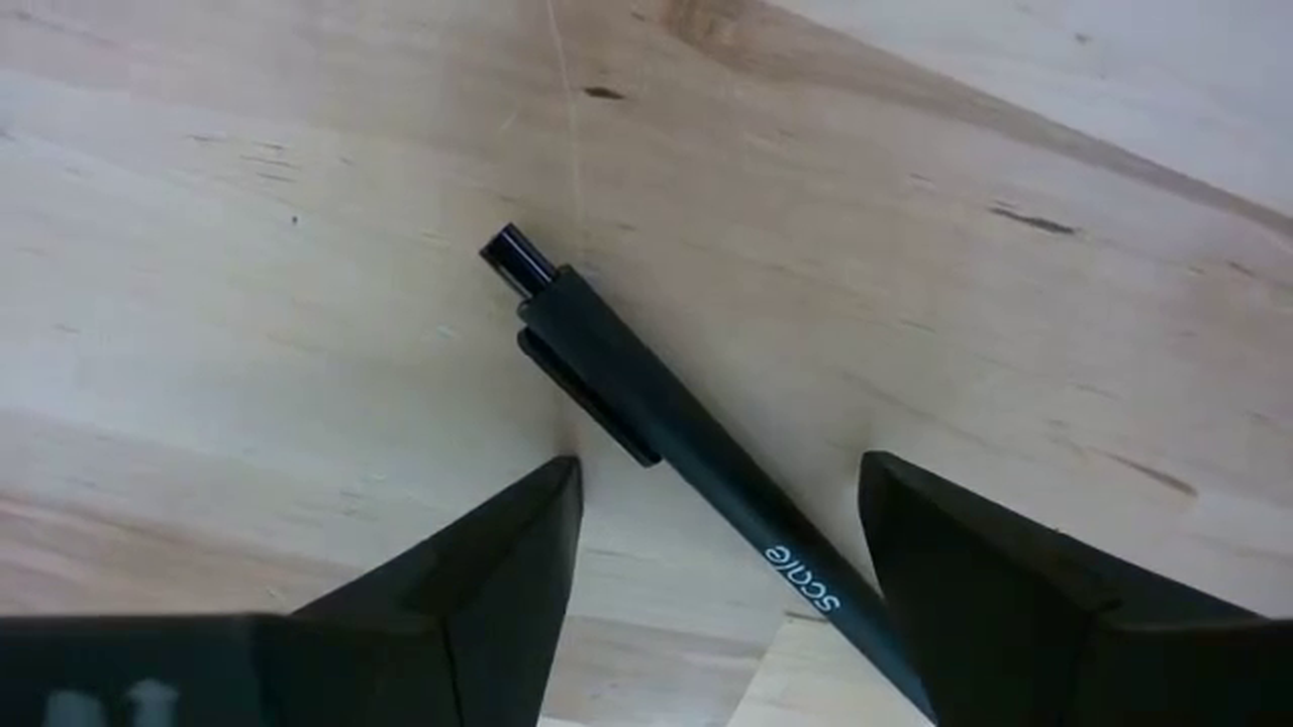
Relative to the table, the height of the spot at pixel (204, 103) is 0.0 centimetres.
